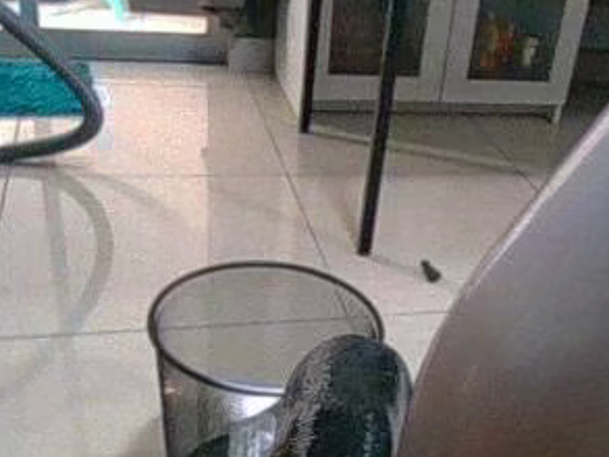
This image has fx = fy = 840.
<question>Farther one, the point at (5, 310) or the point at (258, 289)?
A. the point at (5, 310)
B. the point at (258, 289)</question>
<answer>A</answer>
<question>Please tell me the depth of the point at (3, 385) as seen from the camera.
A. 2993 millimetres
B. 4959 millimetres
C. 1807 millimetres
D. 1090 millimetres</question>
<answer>D</answer>
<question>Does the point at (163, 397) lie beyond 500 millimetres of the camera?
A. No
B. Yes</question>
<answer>B</answer>
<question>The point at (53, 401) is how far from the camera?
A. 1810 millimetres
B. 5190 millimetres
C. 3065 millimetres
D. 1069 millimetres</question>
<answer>D</answer>
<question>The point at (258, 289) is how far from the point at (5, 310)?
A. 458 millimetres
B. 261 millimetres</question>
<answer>A</answer>
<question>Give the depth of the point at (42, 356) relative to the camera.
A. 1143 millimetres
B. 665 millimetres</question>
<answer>A</answer>
